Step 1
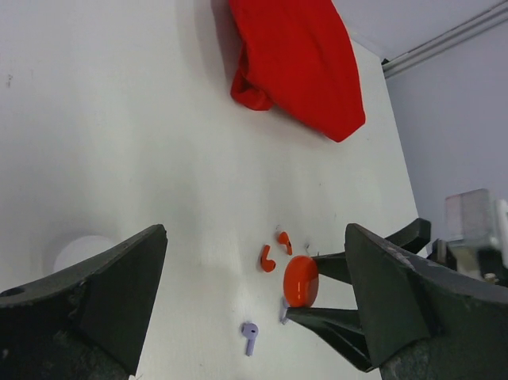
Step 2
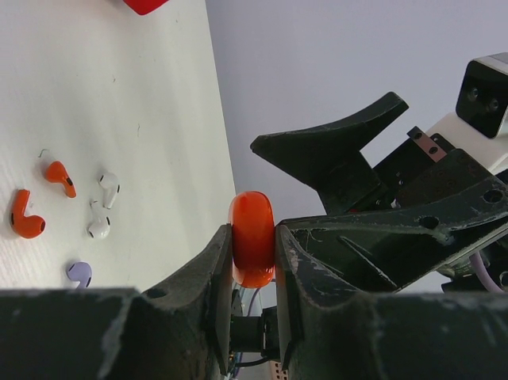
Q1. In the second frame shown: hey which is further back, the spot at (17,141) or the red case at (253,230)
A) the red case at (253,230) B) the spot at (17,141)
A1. B) the spot at (17,141)

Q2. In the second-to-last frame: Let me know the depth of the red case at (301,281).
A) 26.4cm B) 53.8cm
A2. A) 26.4cm

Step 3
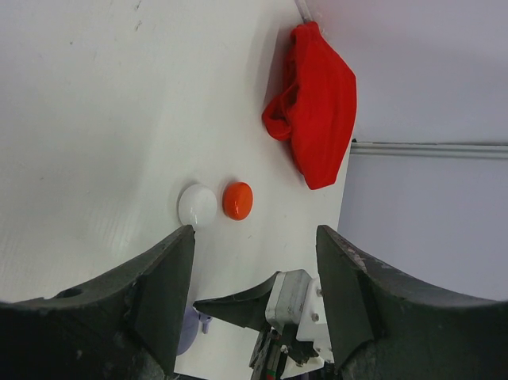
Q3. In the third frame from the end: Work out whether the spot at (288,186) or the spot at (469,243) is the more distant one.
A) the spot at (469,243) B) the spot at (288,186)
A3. B) the spot at (288,186)

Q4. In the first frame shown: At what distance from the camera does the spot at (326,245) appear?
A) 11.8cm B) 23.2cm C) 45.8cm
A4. C) 45.8cm

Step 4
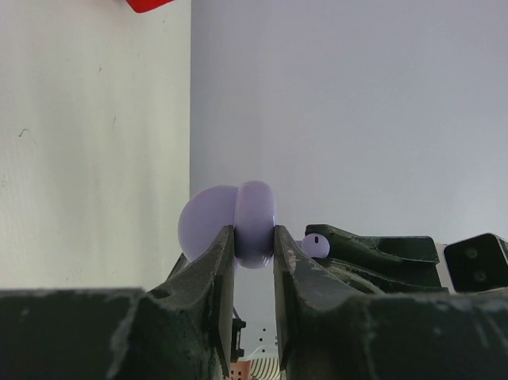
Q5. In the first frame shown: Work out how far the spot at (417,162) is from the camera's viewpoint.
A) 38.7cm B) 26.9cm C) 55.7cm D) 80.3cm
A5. D) 80.3cm

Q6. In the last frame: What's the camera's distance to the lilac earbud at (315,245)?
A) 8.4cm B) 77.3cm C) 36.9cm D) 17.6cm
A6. D) 17.6cm

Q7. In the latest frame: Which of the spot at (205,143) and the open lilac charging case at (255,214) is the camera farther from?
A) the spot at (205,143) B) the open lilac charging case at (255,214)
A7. A) the spot at (205,143)

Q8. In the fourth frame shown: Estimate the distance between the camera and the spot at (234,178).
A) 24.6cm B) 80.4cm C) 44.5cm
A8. B) 80.4cm

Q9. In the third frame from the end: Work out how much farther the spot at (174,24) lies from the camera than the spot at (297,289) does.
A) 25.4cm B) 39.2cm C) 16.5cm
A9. B) 39.2cm

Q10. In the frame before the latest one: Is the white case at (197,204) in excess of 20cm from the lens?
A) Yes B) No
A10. A) Yes

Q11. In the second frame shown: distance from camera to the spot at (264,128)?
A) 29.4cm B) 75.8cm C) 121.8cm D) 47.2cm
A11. B) 75.8cm

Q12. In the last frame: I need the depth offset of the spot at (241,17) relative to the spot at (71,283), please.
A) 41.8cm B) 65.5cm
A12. A) 41.8cm

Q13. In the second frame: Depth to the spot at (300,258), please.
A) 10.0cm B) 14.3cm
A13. A) 10.0cm

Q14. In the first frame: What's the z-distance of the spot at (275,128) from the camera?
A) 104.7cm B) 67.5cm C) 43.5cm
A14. C) 43.5cm

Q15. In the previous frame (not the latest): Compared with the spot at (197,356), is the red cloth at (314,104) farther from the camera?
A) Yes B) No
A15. A) Yes

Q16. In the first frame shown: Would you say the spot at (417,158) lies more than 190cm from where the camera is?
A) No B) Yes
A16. A) No

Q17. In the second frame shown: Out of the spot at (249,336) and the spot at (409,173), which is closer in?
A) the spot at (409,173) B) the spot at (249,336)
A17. A) the spot at (409,173)

